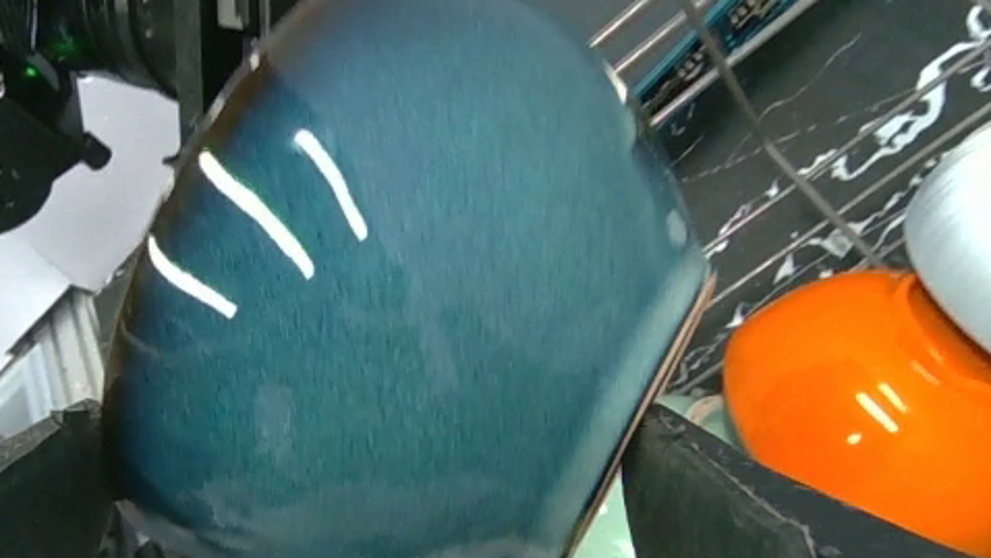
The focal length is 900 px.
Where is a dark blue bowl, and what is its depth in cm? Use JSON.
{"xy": [417, 295], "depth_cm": 11.9}
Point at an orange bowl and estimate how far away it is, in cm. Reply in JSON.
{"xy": [882, 411], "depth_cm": 27.8}
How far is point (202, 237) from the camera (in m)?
0.119
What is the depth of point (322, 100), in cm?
12.0
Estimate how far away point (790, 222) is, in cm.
44.9
